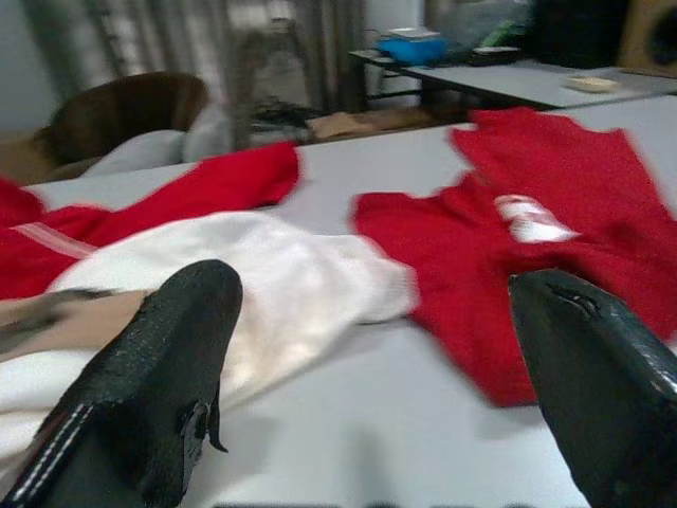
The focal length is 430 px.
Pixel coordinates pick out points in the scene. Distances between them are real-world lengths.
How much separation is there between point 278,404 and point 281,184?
0.315 m

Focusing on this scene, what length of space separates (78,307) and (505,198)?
35.9 centimetres

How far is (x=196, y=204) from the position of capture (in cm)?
43.8

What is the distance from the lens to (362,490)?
0.191m

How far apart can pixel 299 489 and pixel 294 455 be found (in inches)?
0.68

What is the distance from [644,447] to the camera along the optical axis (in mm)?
61

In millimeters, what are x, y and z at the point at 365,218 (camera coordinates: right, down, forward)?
(23, -37, 421)

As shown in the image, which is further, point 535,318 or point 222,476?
point 222,476

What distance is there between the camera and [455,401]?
8.95 inches

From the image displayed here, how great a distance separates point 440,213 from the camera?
0.418m

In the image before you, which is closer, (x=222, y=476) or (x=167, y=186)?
(x=222, y=476)

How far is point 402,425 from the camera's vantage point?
217 millimetres

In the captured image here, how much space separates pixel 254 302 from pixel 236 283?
0.179m

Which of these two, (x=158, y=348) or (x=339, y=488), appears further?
(x=339, y=488)

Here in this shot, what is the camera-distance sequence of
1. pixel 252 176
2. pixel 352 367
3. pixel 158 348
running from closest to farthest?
1. pixel 158 348
2. pixel 352 367
3. pixel 252 176

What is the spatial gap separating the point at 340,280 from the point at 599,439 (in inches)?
9.25

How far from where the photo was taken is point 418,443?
0.208 meters

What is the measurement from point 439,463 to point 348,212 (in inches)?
11.37

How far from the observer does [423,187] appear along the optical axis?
490mm

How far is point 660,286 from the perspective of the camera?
0.246 meters

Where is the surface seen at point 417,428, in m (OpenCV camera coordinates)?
(0.037, 0.085, 0.216)

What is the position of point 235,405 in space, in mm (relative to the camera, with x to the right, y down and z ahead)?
(-58, 81, 237)

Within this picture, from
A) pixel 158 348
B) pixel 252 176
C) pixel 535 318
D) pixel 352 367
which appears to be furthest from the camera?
pixel 252 176
